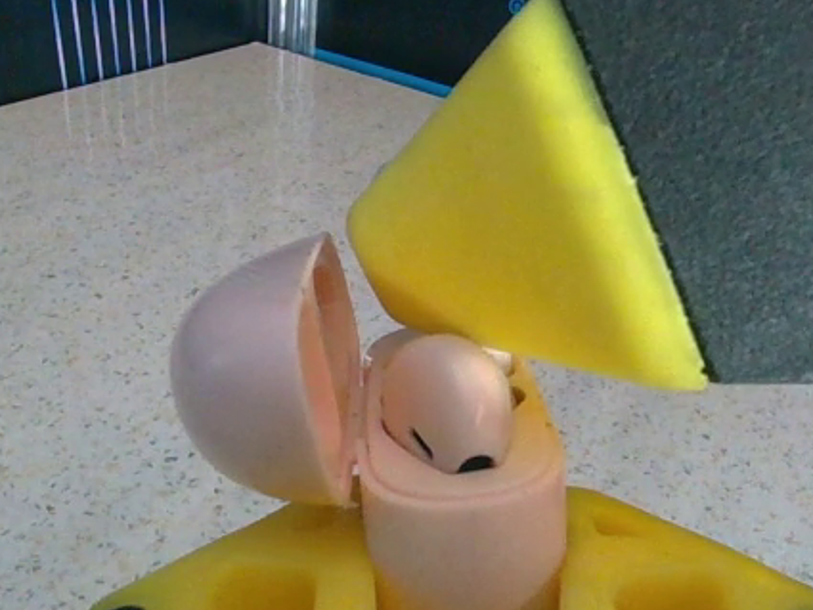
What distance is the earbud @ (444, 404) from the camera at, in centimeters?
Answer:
Roughly 6.8 cm.
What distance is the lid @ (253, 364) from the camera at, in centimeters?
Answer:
Roughly 6.5 cm.
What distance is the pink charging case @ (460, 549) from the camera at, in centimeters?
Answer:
Roughly 6.5 cm.
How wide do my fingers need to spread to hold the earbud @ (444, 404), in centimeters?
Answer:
Close to 1.3 cm.
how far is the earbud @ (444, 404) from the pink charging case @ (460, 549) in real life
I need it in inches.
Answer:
It's about 0.5 in.
